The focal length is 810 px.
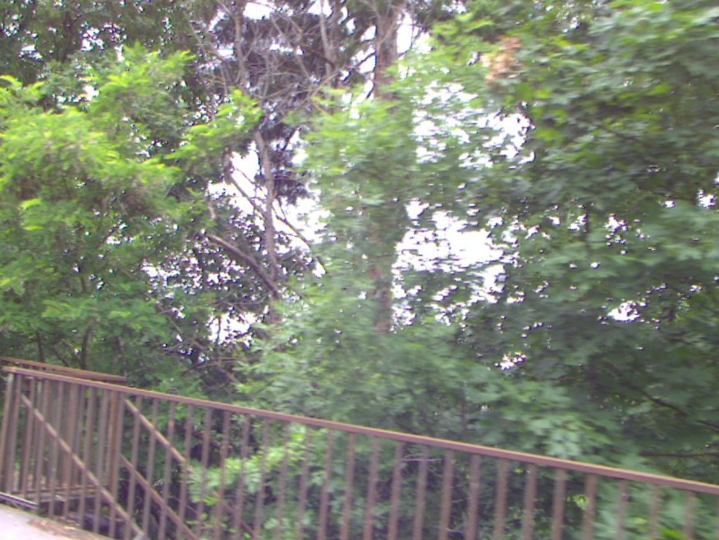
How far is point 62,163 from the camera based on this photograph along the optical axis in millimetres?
7121

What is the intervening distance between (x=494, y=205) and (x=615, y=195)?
1798mm

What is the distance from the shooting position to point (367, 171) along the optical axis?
17.3 ft

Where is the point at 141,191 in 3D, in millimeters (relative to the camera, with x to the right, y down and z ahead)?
(-2047, -707, 7624)

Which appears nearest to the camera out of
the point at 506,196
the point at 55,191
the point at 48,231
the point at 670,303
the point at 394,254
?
the point at 394,254

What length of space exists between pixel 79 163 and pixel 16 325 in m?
1.66

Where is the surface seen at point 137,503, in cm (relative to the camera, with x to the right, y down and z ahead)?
(-506, 507, 1771)

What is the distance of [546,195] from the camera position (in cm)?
572

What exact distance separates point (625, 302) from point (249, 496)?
2975 mm

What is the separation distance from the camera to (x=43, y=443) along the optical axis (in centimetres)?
586

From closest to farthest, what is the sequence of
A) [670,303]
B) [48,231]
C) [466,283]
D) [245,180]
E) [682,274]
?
1. [682,274]
2. [466,283]
3. [48,231]
4. [670,303]
5. [245,180]

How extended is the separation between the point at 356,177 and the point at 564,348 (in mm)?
1684

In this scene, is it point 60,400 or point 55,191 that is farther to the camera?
point 55,191

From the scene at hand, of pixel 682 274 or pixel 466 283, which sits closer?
pixel 682 274

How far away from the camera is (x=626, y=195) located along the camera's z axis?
5007 mm

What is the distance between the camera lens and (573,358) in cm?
506

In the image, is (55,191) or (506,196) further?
(55,191)

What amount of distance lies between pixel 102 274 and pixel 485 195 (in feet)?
16.2

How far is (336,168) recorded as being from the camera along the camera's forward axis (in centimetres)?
516

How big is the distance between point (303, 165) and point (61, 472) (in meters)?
2.87

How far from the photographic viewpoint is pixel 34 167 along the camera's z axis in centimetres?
731

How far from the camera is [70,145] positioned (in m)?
7.13

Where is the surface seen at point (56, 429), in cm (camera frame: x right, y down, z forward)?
(-236, 118, 607)
